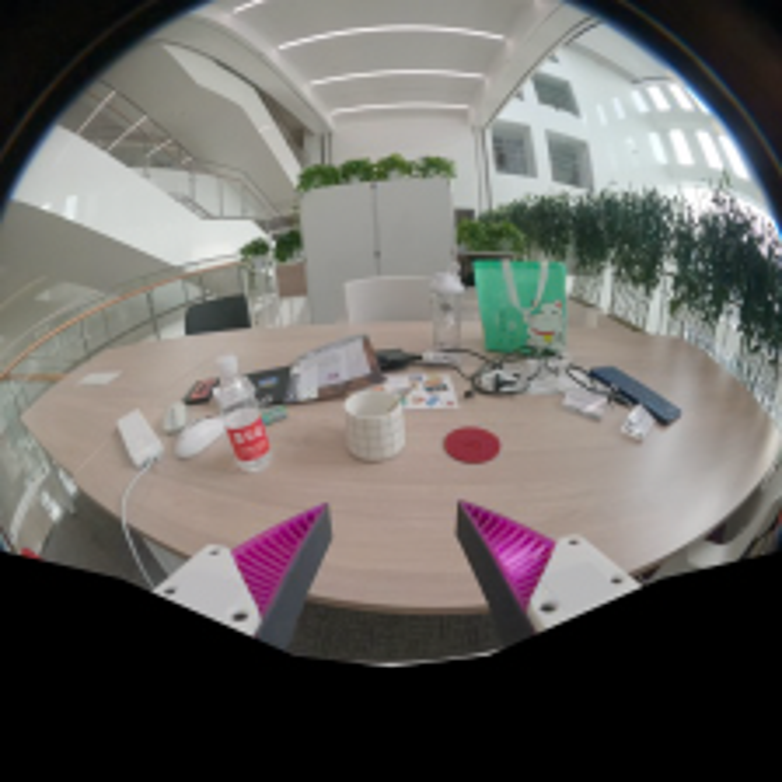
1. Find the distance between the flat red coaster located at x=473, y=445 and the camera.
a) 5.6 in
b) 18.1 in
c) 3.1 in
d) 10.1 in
b)
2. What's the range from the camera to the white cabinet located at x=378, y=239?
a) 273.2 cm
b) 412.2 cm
a)
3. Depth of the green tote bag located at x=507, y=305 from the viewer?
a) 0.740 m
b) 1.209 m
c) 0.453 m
a)
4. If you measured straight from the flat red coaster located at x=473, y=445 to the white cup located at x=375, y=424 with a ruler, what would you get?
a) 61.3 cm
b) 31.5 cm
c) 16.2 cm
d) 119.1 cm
c)
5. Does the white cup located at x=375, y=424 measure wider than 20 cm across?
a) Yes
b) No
b)
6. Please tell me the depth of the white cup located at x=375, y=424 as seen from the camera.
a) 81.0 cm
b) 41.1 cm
b)
